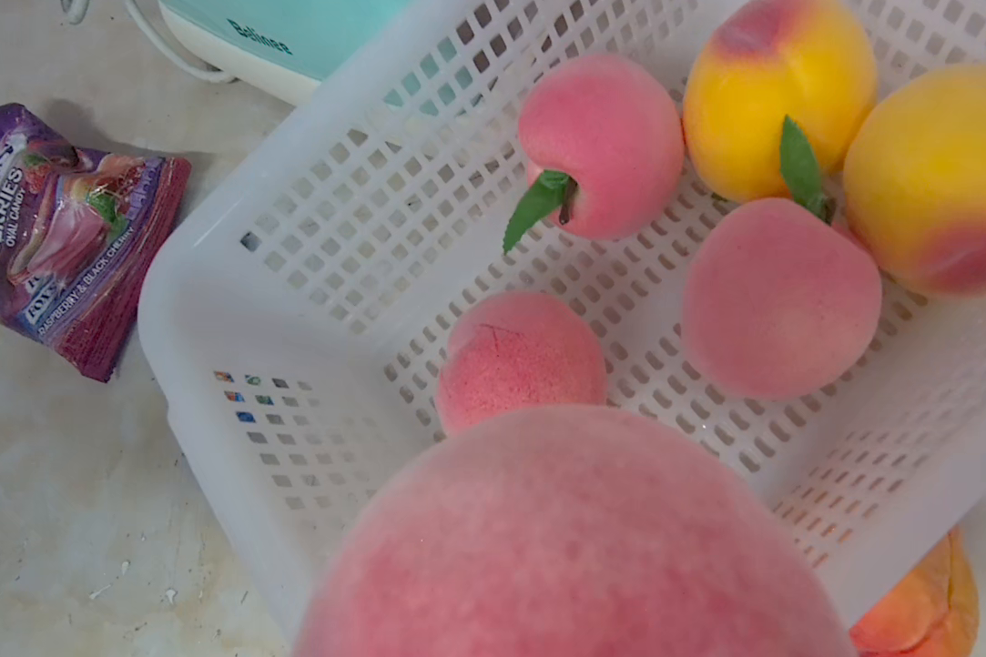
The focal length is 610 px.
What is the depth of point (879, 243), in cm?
24.3
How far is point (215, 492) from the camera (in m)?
0.218
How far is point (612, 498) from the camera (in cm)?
7.0
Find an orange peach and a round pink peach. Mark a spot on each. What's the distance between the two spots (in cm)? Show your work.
Orange peach: at (915, 634), depth ≈ 20.5 cm
Round pink peach: at (599, 126), depth ≈ 25.6 cm
Offset in the image plane ≈ 20.8 cm
Depth offset = 25.6 - 20.5 = 5.1 cm
Total distance = sqrt(offset in the image plane^2 + depth offset^2) = sqrt(20.8^2 + 5.1^2) = 21.4 cm
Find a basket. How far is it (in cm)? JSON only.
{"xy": [314, 282], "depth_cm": 29.2}
